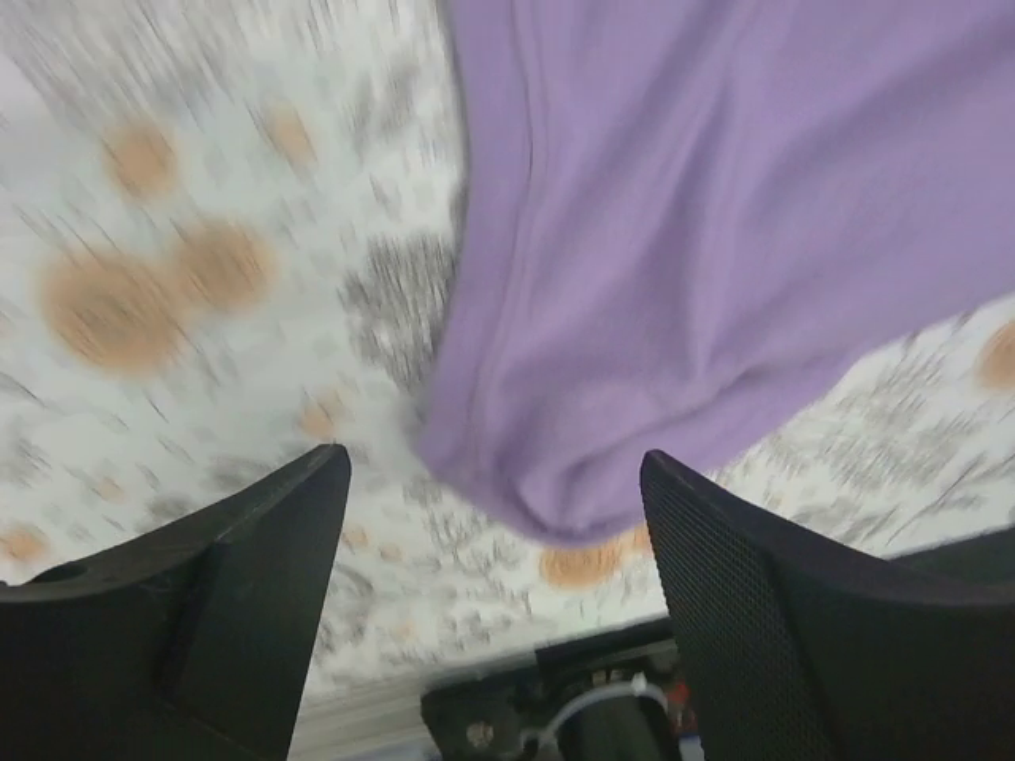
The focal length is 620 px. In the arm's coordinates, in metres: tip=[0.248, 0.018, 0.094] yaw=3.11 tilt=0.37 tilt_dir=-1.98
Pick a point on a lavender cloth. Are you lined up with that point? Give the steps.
Lavender cloth: at (731, 194)
Spot straight below the gripper: (457, 313)
Error right in the image ≈ 0.096 m
Error up in the image ≈ 0.041 m
Image right, in the arm's axes = (cos(yaw), sin(yaw)) = (cos(3.11), sin(3.11)) = (-1.000, 0.032)
Image up, in the arm's axes = (-sin(yaw), cos(yaw)) = (-0.032, -1.000)
Move = error right * image right + error up * image up = 0.096 * (-1.000, 0.032) + 0.041 * (-0.032, -1.000) = (-0.097, -0.038) m
New position = tip + move = (0.248, 0.018) + (-0.097, -0.038) = (0.151, -0.020) m
Distance to move = sqrt((-0.097)^2 + (-0.038)^2) = 0.104 m
Lined up (within 0.02 m)? 0.104 >= 0.02, so no
